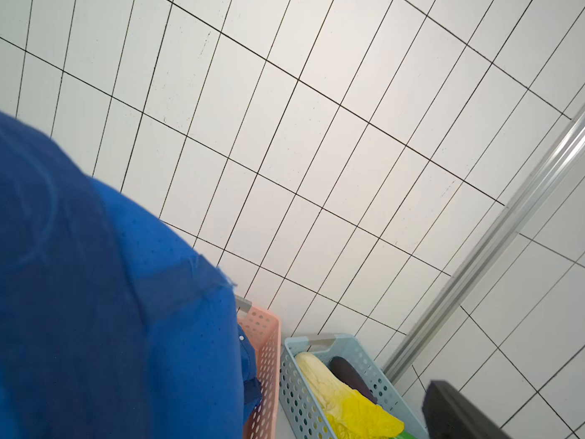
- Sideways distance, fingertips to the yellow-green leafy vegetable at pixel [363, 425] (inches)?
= 4.2 right
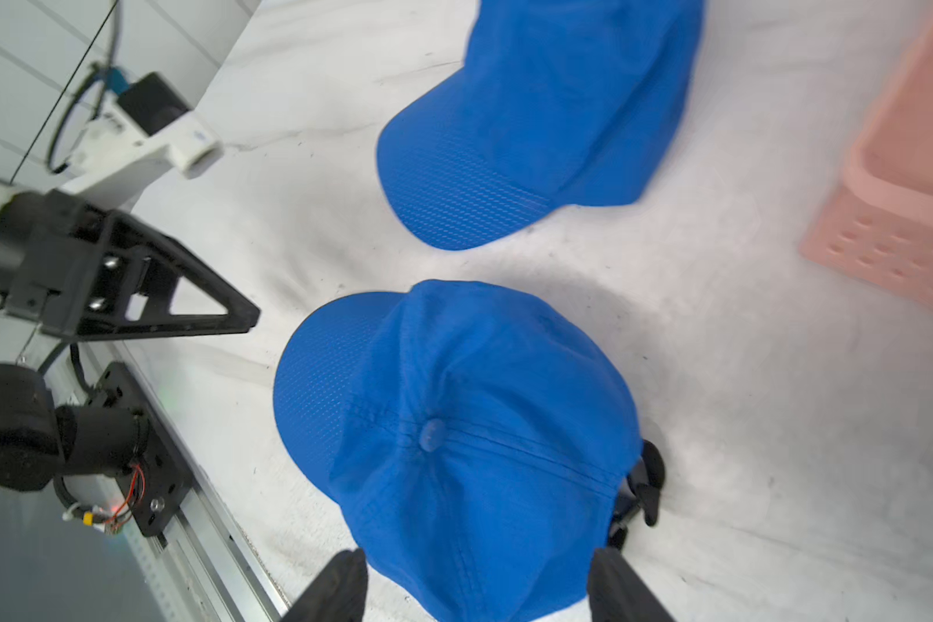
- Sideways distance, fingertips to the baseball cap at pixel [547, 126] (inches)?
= 1.7 right
